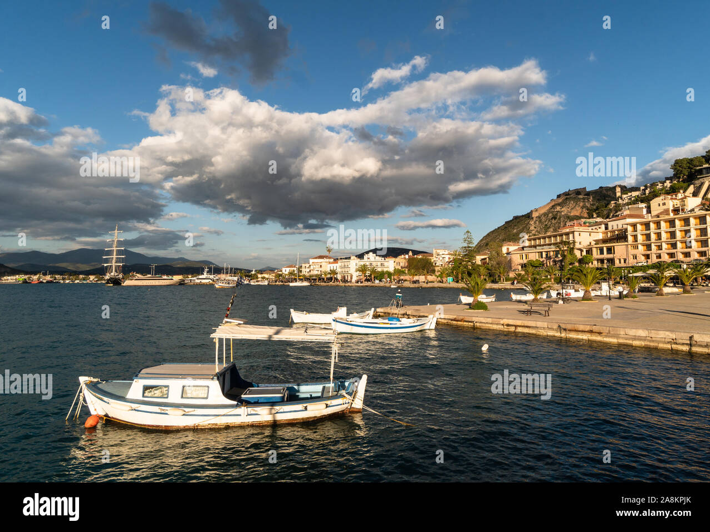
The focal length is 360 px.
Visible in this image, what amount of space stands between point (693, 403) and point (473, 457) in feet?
41.8

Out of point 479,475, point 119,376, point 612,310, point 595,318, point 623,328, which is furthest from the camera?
point 612,310

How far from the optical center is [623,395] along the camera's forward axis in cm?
1888

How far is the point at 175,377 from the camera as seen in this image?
15681 mm

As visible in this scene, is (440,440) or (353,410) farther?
(353,410)

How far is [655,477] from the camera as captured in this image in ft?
37.5

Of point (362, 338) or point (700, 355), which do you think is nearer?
point (700, 355)

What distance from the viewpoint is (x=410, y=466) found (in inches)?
498

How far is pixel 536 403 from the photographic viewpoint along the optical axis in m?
18.3

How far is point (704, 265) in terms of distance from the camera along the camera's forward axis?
222ft

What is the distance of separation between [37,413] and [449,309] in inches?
1815

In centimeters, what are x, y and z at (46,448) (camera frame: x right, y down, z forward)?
(-1211, 718, 1438)

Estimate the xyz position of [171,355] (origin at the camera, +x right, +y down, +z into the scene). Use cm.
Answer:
(-1539, 752, 3063)

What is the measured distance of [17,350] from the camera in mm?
32354

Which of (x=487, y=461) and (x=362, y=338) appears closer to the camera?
(x=487, y=461)

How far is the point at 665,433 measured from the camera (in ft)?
47.4

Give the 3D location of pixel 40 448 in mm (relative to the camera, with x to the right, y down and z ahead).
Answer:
(-12341, 7172, 14370)

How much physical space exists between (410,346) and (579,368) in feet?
44.8

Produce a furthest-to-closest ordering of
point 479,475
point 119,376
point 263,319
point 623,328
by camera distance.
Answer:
1. point 263,319
2. point 623,328
3. point 119,376
4. point 479,475

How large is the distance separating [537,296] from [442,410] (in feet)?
158

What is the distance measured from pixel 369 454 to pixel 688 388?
718 inches

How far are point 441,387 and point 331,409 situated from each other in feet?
25.1
